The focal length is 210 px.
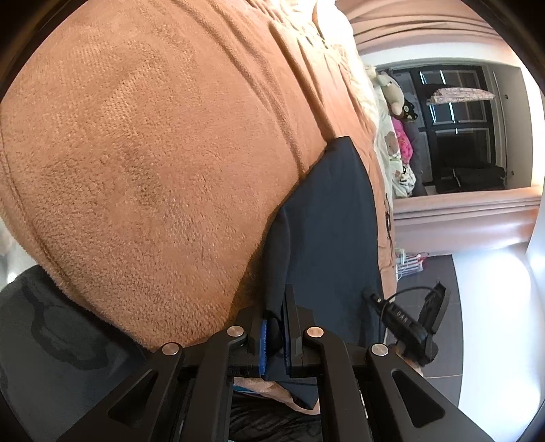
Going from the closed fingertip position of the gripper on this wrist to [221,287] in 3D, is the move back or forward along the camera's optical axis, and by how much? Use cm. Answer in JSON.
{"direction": "back", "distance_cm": 3.0}

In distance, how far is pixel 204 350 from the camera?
0.07 m

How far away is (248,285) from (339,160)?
190 mm

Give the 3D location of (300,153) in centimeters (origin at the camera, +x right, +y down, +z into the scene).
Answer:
(2.7, -7.6, 18.8)

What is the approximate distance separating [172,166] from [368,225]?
0.24 meters

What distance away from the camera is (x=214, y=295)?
0.318 ft

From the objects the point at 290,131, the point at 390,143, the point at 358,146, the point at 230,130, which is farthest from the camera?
the point at 390,143

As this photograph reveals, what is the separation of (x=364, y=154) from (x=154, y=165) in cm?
61.7

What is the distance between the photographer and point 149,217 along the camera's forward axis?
0.07 meters

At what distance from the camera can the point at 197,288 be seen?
3.53 inches

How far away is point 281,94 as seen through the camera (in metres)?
0.17

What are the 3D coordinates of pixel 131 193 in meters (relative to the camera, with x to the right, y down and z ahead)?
(-0.054, -0.015, 0.066)

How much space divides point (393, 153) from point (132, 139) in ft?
4.93

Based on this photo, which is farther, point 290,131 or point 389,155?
point 389,155

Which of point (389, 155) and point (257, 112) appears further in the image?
point (389, 155)

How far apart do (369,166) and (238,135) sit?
569 millimetres

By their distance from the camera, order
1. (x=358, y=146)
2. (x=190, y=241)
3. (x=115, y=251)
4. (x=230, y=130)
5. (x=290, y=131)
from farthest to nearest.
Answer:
(x=358, y=146) → (x=290, y=131) → (x=230, y=130) → (x=190, y=241) → (x=115, y=251)

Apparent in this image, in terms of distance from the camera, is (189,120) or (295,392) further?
(295,392)

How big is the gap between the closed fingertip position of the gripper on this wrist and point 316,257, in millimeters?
55

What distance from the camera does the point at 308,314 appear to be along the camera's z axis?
9.1cm

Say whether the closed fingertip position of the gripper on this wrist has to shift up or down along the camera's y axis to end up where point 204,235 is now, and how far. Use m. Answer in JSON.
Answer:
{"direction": "up", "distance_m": 0.034}

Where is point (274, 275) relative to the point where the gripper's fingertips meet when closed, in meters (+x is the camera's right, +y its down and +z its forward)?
(0.001, -0.013, -0.018)

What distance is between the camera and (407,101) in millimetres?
1077

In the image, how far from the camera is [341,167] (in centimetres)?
23.1

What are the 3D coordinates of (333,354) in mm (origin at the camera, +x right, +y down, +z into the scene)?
(21, 41, 61)

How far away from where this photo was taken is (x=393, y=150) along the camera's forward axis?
1172 millimetres

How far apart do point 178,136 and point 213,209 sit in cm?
4.1
